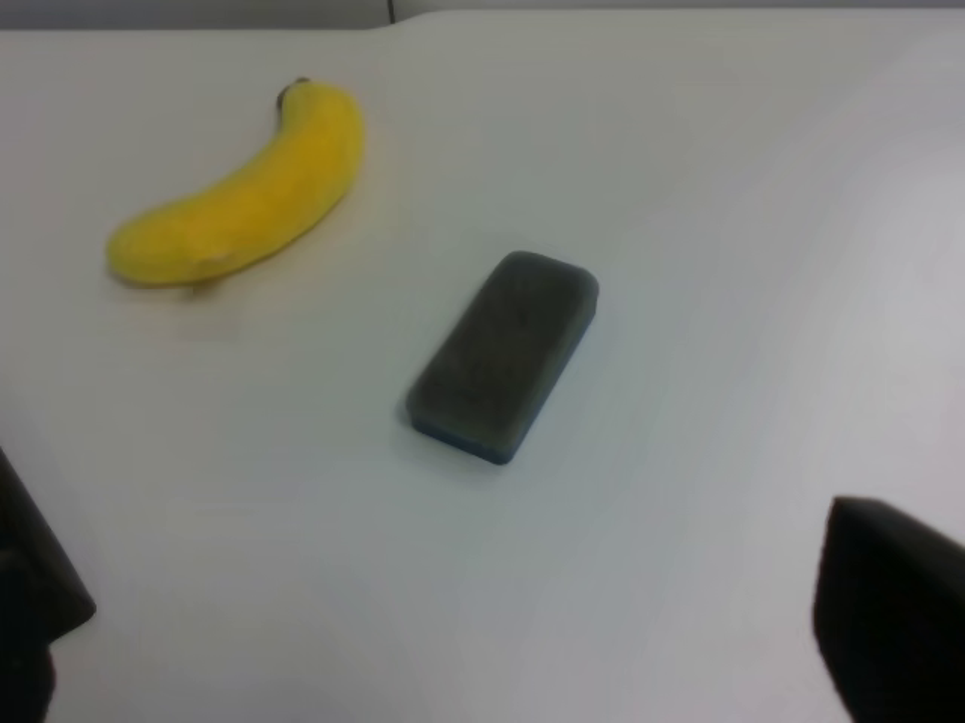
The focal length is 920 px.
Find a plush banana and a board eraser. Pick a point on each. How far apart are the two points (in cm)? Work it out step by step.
Plush banana: pixel (243, 187), depth ≈ 48.9 cm
Board eraser: pixel (505, 354), depth ≈ 43.4 cm
Offset across the image ≈ 16.4 cm
Depth offset = 48.9 − 43.4 = 5.5 cm
Distance = √(offset across the image² + depth offset²) = √(16.4² + 5.5²) = 17.3 cm
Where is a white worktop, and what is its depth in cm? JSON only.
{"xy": [724, 226], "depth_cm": 50.3}
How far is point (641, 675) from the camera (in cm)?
36.4
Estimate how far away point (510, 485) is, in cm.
41.3
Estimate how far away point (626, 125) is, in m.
0.555
